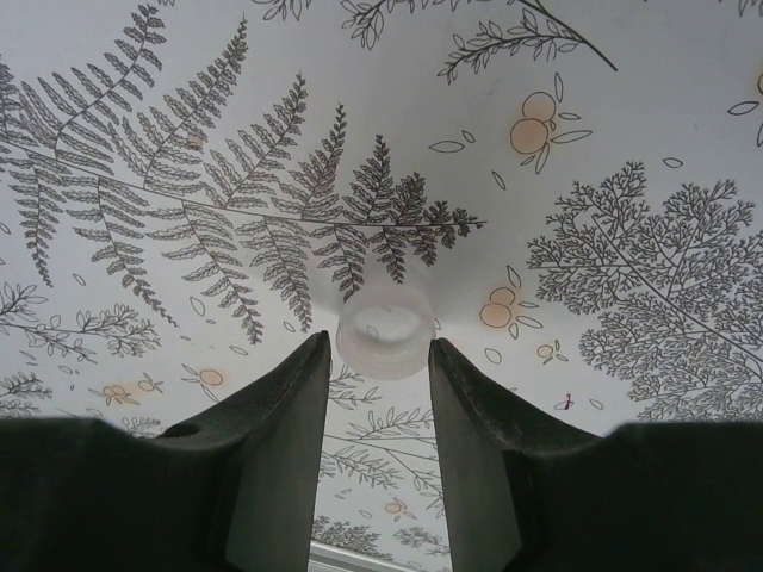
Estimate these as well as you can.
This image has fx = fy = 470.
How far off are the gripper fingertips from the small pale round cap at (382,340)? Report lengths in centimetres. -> around 1.7 centimeters
